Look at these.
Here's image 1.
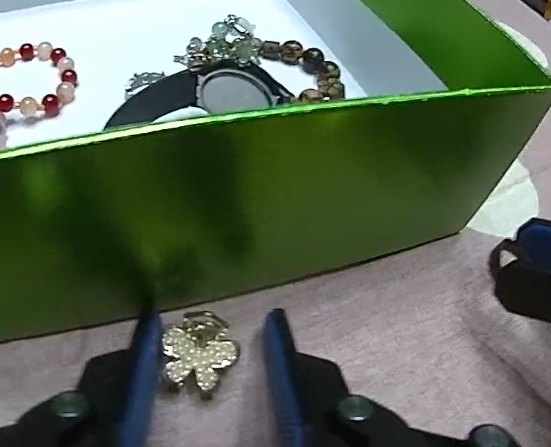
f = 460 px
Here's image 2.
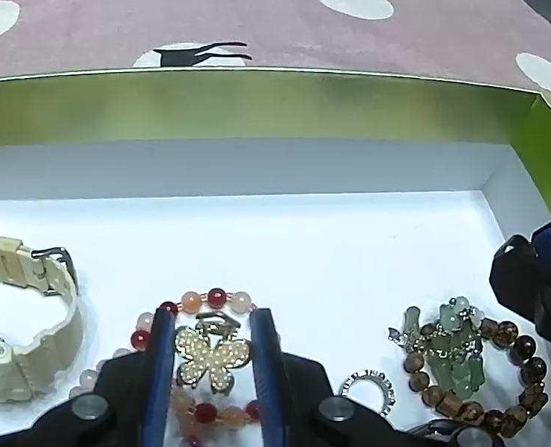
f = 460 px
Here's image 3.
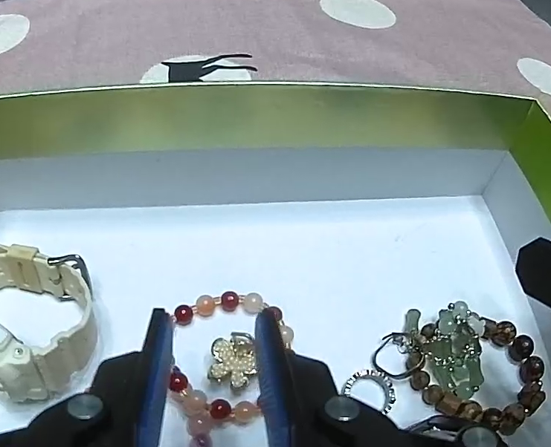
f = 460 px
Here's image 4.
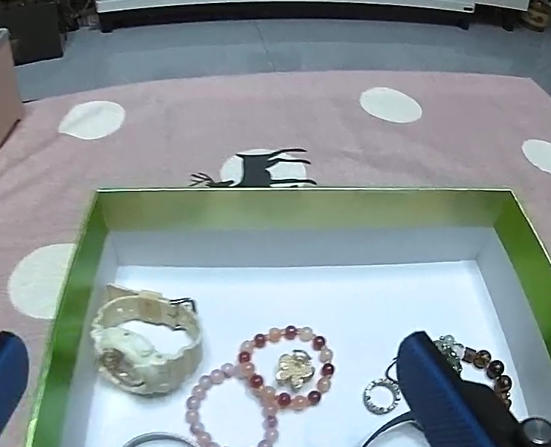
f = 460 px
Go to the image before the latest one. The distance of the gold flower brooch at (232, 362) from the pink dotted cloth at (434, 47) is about 32.1 cm.
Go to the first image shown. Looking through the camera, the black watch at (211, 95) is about 16.6 cm away.
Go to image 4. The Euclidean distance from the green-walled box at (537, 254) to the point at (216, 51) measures 147.4 cm.
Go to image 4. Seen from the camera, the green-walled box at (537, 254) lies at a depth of 25.3 cm.
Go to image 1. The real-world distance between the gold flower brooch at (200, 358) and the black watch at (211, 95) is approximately 9.9 cm.
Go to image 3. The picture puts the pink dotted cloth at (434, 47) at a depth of 35.9 cm.
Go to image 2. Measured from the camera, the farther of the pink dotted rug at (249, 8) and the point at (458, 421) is the pink dotted rug at (249, 8).
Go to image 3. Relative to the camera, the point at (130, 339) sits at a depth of 17.5 cm.
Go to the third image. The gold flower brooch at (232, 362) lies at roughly 16.5 cm from the camera.
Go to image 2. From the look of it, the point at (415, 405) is 16.7 cm from the camera.
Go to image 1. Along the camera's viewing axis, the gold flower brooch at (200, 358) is 11.3 cm out.
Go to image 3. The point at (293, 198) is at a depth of 22.5 cm.
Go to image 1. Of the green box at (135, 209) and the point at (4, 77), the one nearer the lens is the green box at (135, 209).
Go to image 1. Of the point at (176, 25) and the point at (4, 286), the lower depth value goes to the point at (4, 286).
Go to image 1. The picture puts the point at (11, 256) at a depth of 8.3 cm.
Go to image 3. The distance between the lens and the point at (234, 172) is 20.5 cm.
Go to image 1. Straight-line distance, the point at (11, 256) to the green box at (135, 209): 2.9 cm.
